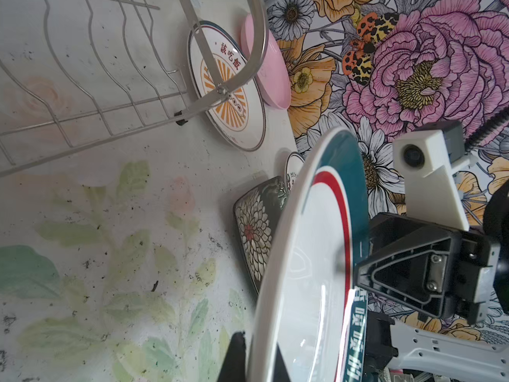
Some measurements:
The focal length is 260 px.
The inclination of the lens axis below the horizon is 30 deg.
